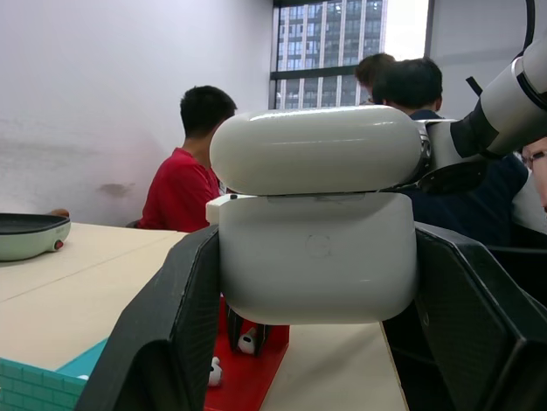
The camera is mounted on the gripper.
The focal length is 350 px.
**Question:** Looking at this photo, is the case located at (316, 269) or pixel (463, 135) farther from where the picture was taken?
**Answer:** Pixel (463, 135).

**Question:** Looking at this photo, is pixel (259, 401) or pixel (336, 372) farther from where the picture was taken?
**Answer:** Pixel (336, 372).

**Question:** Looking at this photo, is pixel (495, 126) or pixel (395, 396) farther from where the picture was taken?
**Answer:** Pixel (495, 126).

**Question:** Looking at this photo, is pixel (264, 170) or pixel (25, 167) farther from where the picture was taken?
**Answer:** Pixel (25, 167).

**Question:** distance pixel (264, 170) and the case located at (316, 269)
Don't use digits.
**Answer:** Three centimetres.

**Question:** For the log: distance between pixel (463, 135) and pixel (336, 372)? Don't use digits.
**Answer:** Twenty-five centimetres.

